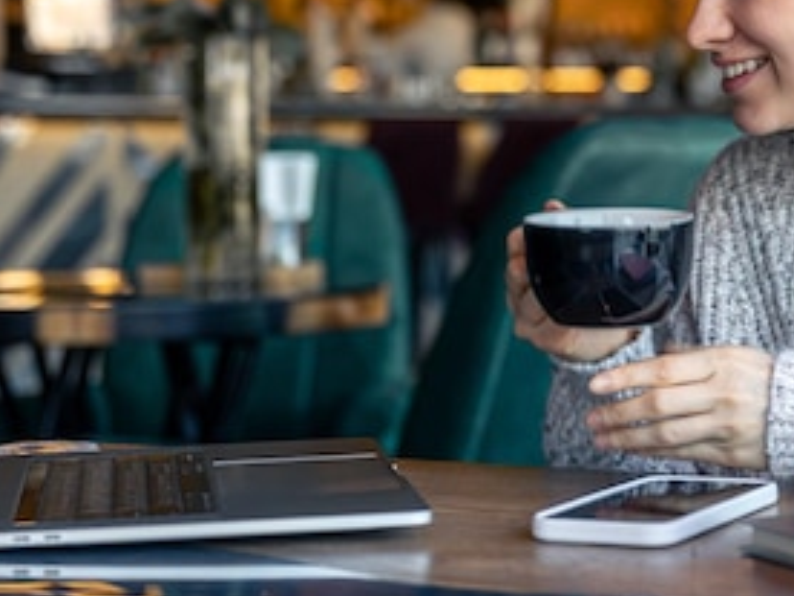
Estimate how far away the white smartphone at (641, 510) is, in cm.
119.9
